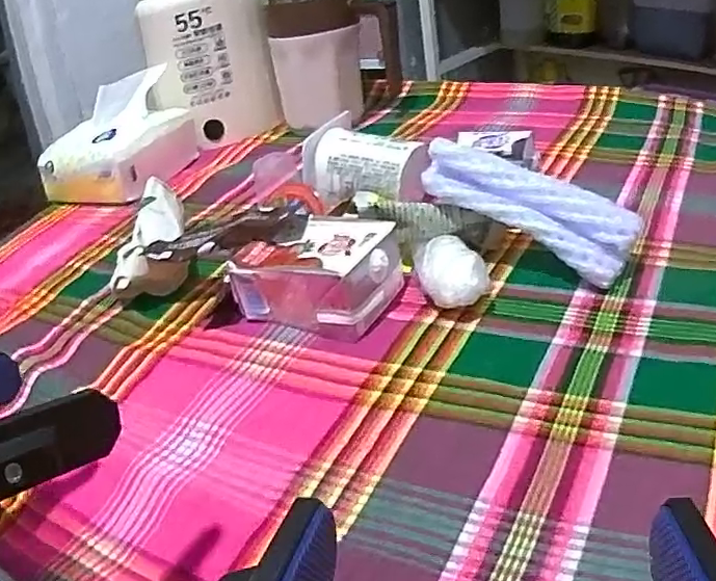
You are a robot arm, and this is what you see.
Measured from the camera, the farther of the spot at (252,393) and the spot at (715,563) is the spot at (252,393).
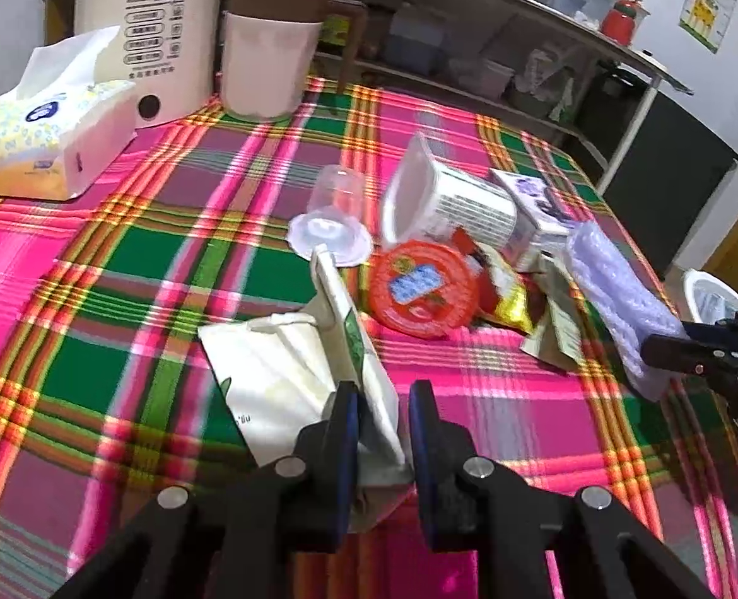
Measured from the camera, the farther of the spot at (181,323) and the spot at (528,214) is the spot at (528,214).
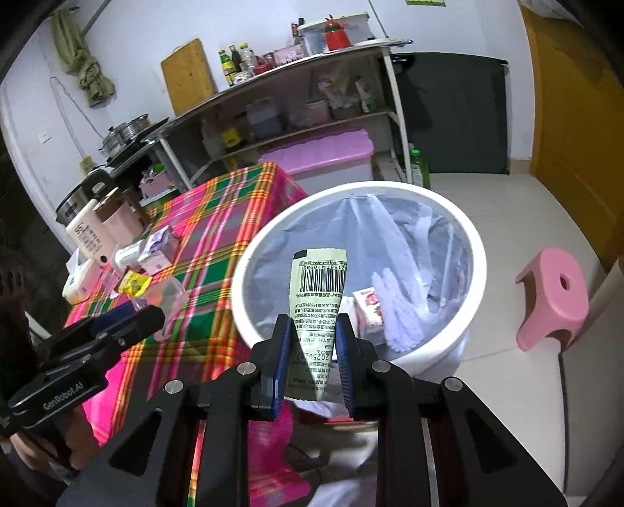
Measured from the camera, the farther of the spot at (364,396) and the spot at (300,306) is the spot at (300,306).
